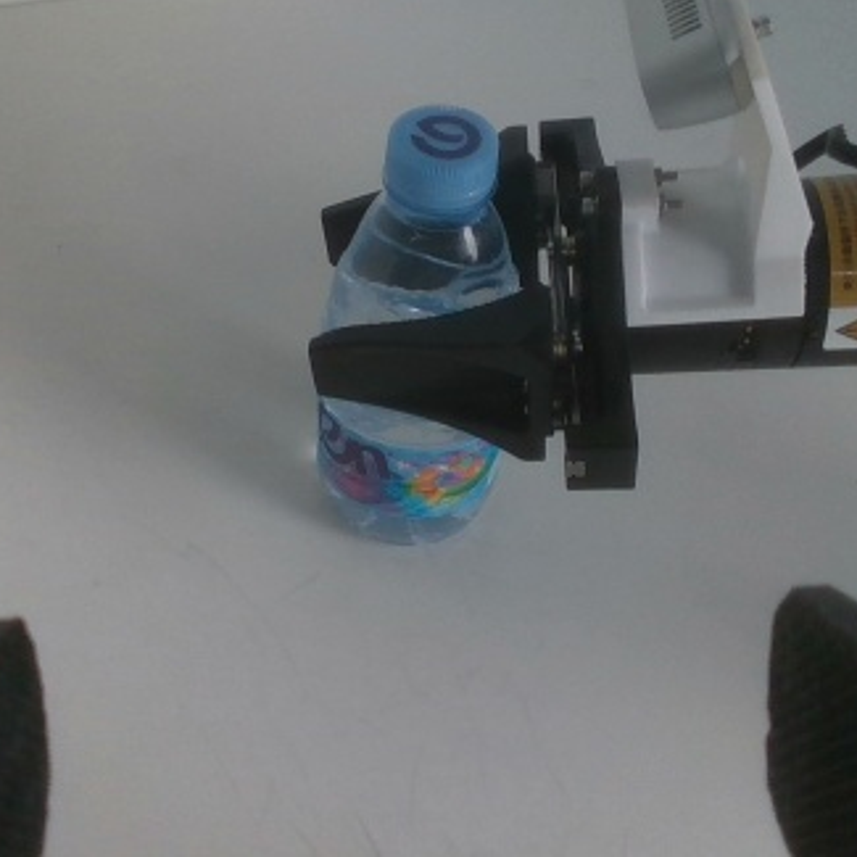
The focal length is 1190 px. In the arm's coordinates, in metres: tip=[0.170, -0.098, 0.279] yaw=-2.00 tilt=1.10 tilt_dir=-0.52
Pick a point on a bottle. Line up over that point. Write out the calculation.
Bottle: pixel (423, 251)
Going straight down, the gripper lands: below the picture
Error right in the picture ≈ 0.027 m
Error up in the picture ≈ 0.188 m
Picture right, in the arm's axes = (cos(yaw), sin(yaw)) = (cos(-2.00), sin(-2.00)) = (-0.416, -0.909)
Picture up, in the arm's axes = (-sin(yaw), cos(yaw)) = (0.909, -0.416)
Move = error right × picture right + error up × picture up = 0.027 × (-0.416, -0.909) + 0.188 × (0.909, -0.416) = (0.160, -0.103) m
Goal = tip + move = (0.170, -0.098) + (0.160, -0.103) = (0.330, -0.201) m
Distance to move = √(0.160² + (-0.103)²) = 0.190 m
Lined up already (within 0.02 m)? 0.190 ≥ 0.02, so no
